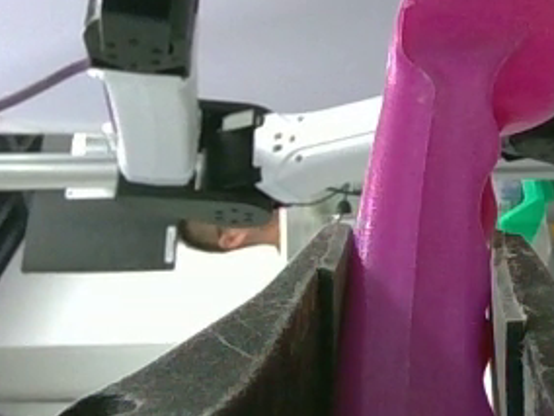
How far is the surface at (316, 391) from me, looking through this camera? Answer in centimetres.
10.0 cm

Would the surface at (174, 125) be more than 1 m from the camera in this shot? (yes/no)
No

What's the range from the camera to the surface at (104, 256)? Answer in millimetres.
1249 mm

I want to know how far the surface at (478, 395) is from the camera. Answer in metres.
0.112 m

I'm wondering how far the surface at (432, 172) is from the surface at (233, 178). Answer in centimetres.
56.5 cm

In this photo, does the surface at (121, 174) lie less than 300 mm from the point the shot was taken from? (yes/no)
No

